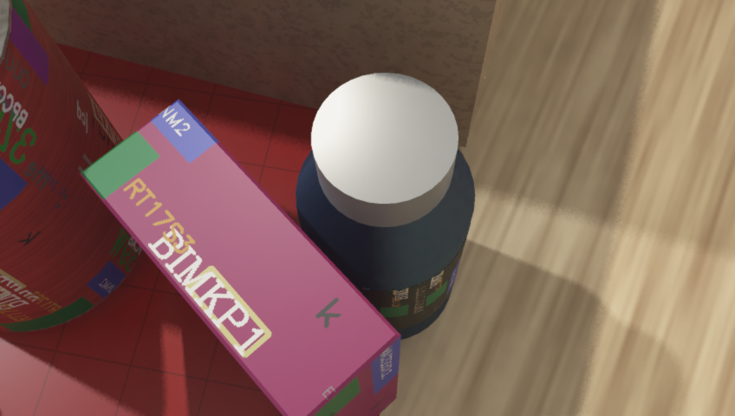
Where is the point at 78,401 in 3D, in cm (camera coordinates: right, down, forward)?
(-8.8, 5.9, 23.2)

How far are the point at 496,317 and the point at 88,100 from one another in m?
0.135

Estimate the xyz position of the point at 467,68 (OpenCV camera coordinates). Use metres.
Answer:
(0.028, -0.040, 0.218)

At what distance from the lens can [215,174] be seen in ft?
0.541

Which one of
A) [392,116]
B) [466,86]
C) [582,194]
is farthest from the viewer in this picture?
[582,194]

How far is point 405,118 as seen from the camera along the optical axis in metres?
0.158

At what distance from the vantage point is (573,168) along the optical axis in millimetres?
258

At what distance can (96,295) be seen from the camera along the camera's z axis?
0.234 m

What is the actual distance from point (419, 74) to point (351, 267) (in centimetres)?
7.8

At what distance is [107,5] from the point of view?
24.6cm

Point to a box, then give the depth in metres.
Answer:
(249,270), 0.157 metres

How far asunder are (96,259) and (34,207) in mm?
41

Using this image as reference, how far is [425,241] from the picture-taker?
170 mm

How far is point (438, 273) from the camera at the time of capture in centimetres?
18.5

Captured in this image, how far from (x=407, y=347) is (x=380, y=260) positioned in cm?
7.3

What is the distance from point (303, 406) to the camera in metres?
0.146

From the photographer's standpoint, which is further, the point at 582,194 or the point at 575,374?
the point at 582,194

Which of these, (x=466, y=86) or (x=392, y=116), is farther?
(x=466, y=86)
